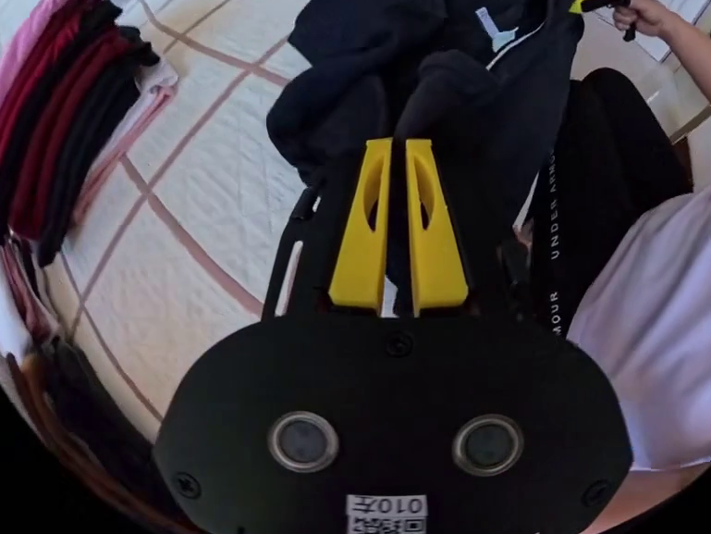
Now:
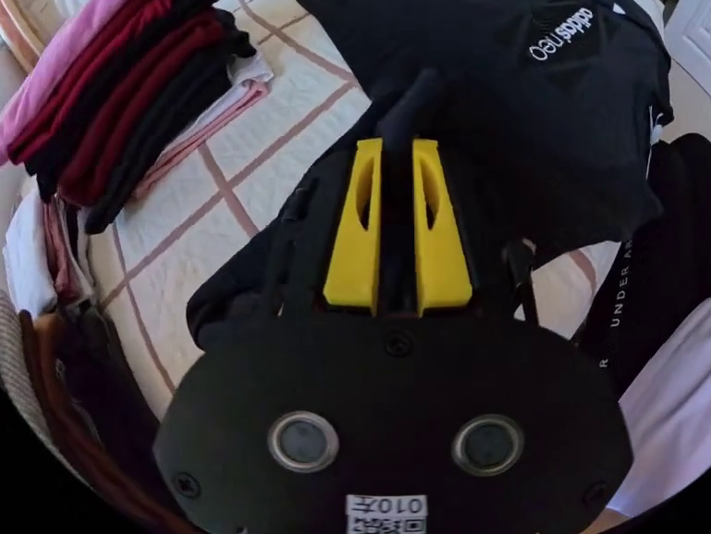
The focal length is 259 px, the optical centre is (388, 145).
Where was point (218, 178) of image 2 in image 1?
[140, 183]
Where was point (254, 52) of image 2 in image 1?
[158, 59]
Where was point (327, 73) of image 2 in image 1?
[227, 66]
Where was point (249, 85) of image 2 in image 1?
[156, 91]
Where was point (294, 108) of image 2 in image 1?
[198, 104]
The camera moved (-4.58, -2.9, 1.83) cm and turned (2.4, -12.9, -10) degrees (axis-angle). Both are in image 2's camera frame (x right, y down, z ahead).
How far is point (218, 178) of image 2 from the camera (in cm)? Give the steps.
In image 1: (140, 183)
Lens distortion: too large to triangulate
Depth by eye ≈ 25.8 cm
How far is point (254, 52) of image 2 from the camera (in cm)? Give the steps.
In image 1: (158, 59)
Lens distortion: too large to triangulate
Depth by eye ≈ 30.8 cm
